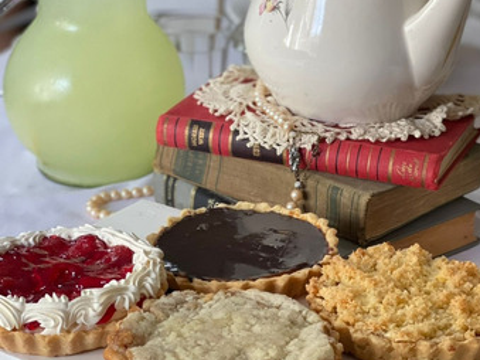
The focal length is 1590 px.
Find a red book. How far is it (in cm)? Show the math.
Location: (329, 156)
Endpoints: (156, 131), (456, 159)
Apparent size = sqrt((456 - 156)^2 + (159 - 131)^2) = 301 px
Actual size: about 19.3 cm
Distance from the camera = focal length * actual size / apparent size = 1590 * 19.3 / 301 = 102.0 cm
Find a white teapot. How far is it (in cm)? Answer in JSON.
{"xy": [354, 2], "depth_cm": 101.1}
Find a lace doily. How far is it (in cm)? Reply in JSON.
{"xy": [310, 131], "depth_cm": 104.0}
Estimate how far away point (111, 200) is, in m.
1.127
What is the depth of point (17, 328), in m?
0.885
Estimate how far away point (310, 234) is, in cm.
97.8
